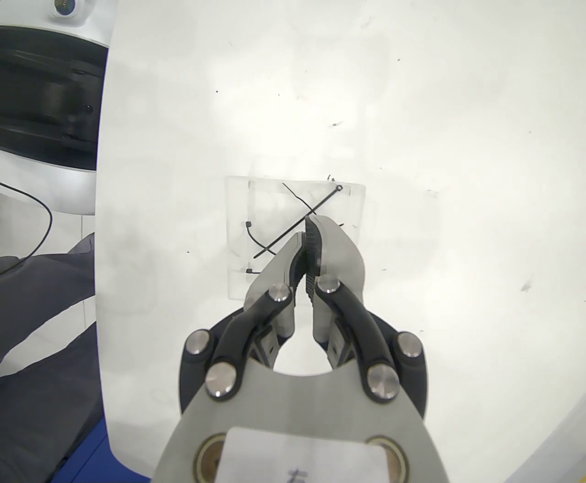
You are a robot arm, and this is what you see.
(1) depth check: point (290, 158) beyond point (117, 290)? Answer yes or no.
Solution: no
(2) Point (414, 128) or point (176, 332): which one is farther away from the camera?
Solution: point (176, 332)
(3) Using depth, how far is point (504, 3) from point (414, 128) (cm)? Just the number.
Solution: 11.0
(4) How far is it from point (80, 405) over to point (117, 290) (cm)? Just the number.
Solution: 42.9
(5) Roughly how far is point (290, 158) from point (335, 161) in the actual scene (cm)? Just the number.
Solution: 3.5
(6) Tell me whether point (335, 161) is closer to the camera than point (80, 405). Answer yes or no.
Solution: yes
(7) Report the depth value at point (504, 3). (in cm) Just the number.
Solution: 14.0
